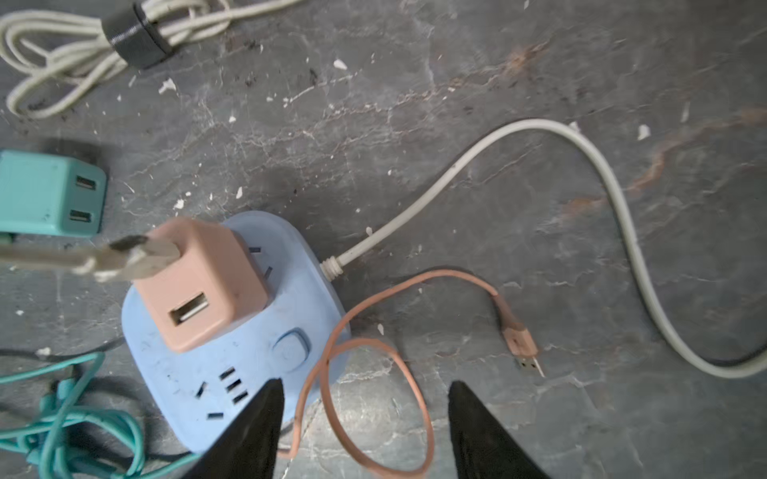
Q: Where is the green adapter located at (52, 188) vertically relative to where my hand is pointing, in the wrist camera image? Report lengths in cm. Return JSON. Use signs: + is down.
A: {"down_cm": -4.8}
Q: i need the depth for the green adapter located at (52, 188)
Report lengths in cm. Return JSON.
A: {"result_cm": 14.0}
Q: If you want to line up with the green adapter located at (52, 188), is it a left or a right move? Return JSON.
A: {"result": "left"}
